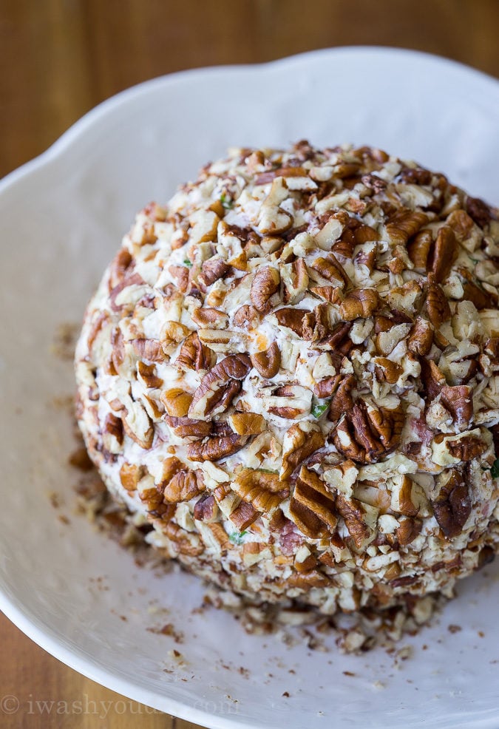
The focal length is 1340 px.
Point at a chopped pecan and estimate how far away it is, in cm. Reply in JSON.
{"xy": [313, 505], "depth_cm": 31.6}
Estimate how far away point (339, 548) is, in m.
0.321
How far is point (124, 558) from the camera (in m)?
0.374
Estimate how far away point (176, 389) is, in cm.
32.5
